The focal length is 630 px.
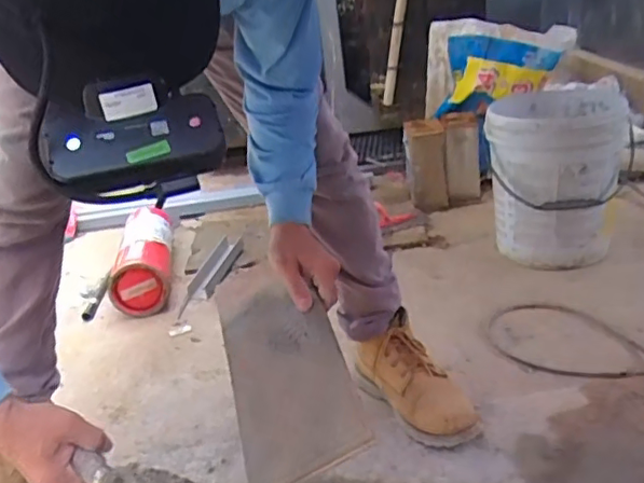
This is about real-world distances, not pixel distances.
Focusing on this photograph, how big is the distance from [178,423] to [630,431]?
728 millimetres

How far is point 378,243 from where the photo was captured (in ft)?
3.229

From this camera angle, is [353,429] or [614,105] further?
[614,105]

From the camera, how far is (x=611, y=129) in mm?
1322

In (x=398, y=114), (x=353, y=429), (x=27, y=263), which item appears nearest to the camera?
(x=353, y=429)

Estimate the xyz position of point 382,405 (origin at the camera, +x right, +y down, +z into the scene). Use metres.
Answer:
(0.103, 0.281, 1.064)

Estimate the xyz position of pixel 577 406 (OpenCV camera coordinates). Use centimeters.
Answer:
(40.4, 26.2, 98.4)

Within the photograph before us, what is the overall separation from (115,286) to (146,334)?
0.142m

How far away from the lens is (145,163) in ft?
1.246

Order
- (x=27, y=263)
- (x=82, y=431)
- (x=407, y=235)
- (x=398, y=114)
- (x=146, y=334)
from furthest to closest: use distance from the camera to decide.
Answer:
(x=398, y=114) > (x=407, y=235) > (x=146, y=334) > (x=27, y=263) > (x=82, y=431)

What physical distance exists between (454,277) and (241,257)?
22.23 inches

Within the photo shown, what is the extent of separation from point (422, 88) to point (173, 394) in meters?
1.614

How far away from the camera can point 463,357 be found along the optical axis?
1.165 m

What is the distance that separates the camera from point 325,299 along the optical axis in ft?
2.433

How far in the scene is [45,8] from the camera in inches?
13.46

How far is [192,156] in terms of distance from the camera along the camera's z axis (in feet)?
1.270

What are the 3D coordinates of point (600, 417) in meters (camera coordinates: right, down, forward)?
(0.429, 0.272, 0.960)

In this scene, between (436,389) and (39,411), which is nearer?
(39,411)

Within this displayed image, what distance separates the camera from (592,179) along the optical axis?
134.4cm

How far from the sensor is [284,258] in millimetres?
740

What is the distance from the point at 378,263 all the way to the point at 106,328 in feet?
2.362

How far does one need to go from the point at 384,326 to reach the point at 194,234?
980 mm

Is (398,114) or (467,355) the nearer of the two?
(467,355)
